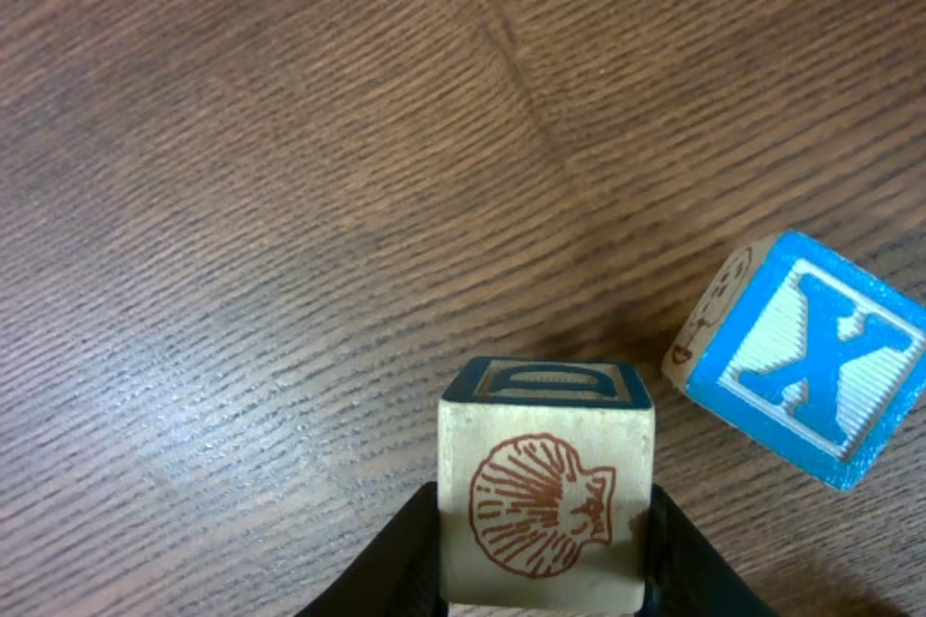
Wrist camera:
Prompt: If a vertical crop line were drawn between the red shell drawing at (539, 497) and the blue cube at (806, 353), which side, left or right, should you keep to retain the red shell drawing?
Response: left

Prompt: In a horizontally flipped copy of this image, which side of the blue cube at (806, 353) would the red shell drawing be on, right or left?
Response: right

Prompt: Ranked by vertical place in the image, with rank 1 nearest the top edge, which of the blue cube at (806, 353) or the red shell drawing has the lower-numbered rank?
Response: the blue cube

